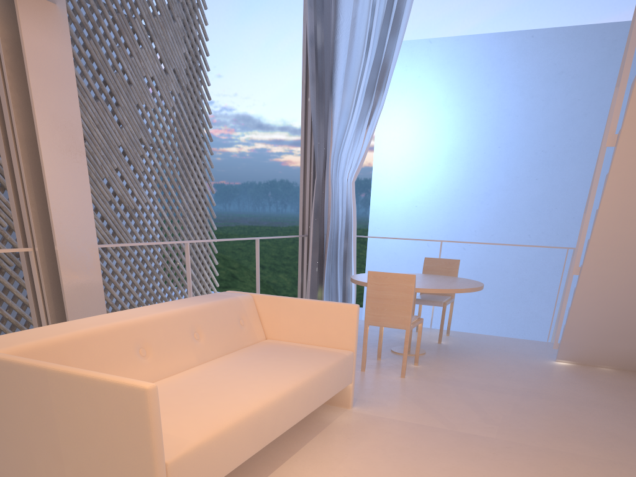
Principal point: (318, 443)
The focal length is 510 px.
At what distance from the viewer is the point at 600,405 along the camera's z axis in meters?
1.88

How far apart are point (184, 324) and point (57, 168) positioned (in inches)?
21.2

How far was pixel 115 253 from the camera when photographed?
154 inches

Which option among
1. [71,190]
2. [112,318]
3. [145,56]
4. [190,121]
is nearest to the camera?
[112,318]

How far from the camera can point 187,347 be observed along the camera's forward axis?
56.0 inches

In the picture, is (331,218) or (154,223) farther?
(154,223)

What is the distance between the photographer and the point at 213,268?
5.32 metres

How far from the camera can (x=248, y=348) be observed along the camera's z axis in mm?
1629

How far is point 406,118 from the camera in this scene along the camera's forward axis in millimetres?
8078

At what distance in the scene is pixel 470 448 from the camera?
1.49m

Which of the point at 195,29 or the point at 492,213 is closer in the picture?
the point at 195,29

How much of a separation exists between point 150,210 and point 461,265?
577 centimetres

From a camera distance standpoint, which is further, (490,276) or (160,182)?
(490,276)

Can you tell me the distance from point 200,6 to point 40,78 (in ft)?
13.9

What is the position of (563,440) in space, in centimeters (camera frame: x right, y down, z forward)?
(75, -1, 157)

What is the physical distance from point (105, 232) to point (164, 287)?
2.74 feet

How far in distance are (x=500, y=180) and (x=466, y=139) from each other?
2.69 ft

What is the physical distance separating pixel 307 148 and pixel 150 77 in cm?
204

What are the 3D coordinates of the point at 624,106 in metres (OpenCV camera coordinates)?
(4.17, -4.59, 6.95)

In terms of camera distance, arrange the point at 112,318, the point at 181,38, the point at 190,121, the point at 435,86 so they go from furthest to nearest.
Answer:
1. the point at 435,86
2. the point at 190,121
3. the point at 181,38
4. the point at 112,318

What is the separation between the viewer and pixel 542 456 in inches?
57.2

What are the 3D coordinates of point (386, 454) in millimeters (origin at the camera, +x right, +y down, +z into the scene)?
(192, 29, 1431)

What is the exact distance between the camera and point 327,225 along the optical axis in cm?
297
